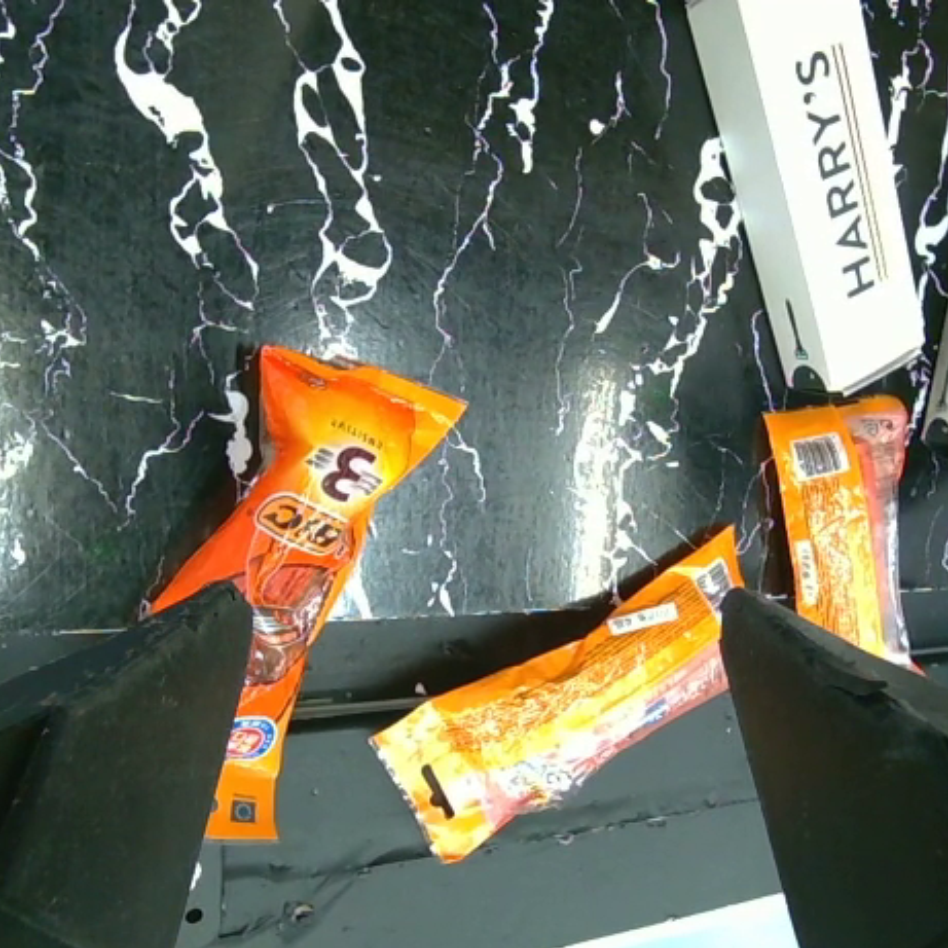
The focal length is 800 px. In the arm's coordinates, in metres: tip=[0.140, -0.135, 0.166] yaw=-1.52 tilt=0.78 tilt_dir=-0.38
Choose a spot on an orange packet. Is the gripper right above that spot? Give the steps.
Orange packet: pixel (348, 426)
Spot straight below the gripper: (348, 497)
Gap right in the image ≈ 0.001 m
Gap up in the image ≈ 0.022 m
Image right, in the arm's axes = (cos(yaw), sin(yaw)) = (cos(-1.52), sin(-1.52)) = (0.051, -0.999)
Image up, in the arm's axes = (-sin(yaw), cos(yaw)) = (0.999, 0.051)
Move = gap right × image right + gap up × image up = 0.001 × (0.051, -0.999) + 0.022 × (0.999, 0.051) = (0.022, 0.000) m
New position = tip + move = (0.140, -0.135) + (0.022, 0.000) = (0.162, -0.135) m
Length of the move = √(0.022² + 0.000²) = 0.022 m
Lined up (within 0.02 m)? 0.022 ≥ 0.02, so no
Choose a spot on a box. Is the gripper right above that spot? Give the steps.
Box: pixel (788, 62)
Spot straight below the gripper: (348, 497)
Gap right in the image ≈ 0.170 m
Gap up in the image ≈ 0.159 m
Image right, in the arm's axes = (cos(yaw), sin(yaw)) = (cos(-1.52), sin(-1.52)) = (0.051, -0.999)
Image up, in the arm's axes = (-sin(yaw), cos(yaw)) = (0.999, 0.051)
Move = gap right × image right + gap up × image up = 0.170 × (0.051, -0.999) + 0.159 × (0.999, 0.051) = (0.168, -0.162) m
New position = tip + move = (0.140, -0.135) + (0.168, -0.162) = (0.308, -0.297) m
Length of the move = √(0.168² + (-0.162)²) = 0.233 m
Lined up (within 0.02 m)? 0.233 ≥ 0.02, so no
